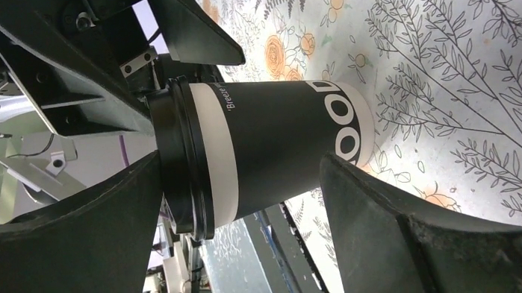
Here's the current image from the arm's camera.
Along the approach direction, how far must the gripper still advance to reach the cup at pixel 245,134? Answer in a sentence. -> The remaining forward travel before the fingers are even with the cup at pixel 245,134 is 0.2 in.
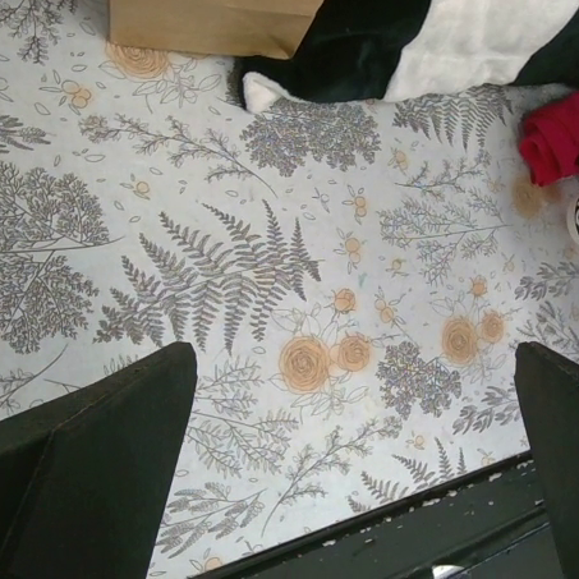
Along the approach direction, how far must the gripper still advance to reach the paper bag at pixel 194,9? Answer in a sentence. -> The remaining forward travel before the fingers are even with the paper bag at pixel 194,9 is 9.7 in.
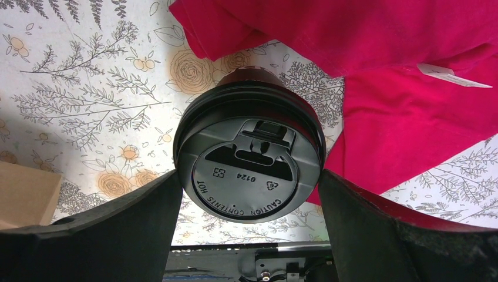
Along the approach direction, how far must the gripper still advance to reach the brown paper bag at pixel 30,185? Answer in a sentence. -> The remaining forward travel before the fingers are even with the brown paper bag is 1.6 in.
